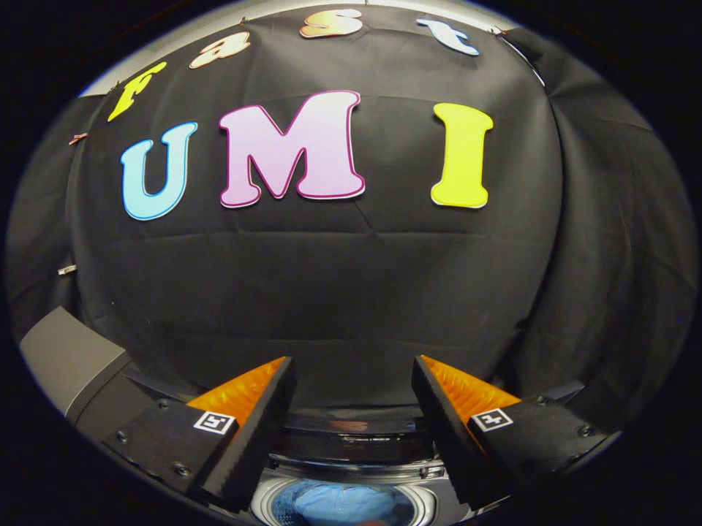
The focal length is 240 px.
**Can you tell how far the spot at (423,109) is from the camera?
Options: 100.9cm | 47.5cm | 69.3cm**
47.5cm

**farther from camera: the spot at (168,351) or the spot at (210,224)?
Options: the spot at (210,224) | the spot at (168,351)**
the spot at (168,351)

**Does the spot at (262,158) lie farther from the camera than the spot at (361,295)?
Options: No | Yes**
No

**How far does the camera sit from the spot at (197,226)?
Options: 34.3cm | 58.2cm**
58.2cm

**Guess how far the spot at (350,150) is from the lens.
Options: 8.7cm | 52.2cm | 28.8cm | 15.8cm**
52.2cm

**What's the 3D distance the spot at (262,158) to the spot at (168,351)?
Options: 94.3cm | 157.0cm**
94.3cm

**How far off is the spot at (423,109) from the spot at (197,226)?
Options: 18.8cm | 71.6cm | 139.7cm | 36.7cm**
71.6cm

